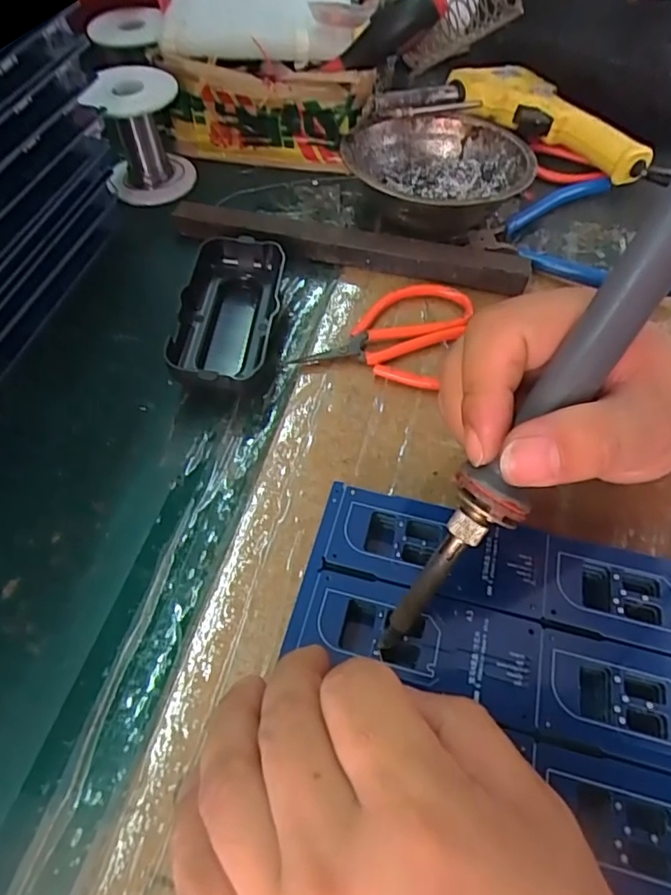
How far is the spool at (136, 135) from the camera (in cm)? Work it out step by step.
Opposite edges: (122, 65), (152, 207)
True size ~ 10.4 cm
Apparent size = sqrt((152 - 122)**2 + (207 - 65)**2) = 145 px
Focal length ~ 560 px
Distance = focal length * true size / apparent size = 560 * 10.4 / 145 = 40.2 cm
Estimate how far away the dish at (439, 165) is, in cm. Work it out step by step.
Opposite edges: (343, 160), (537, 160)
True size ~ 13.5 cm
Apparent size = 537 - 343 = 194 px
Distance = focal length * true size / apparent size = 560 * 13.5 / 194 = 39.0 cm
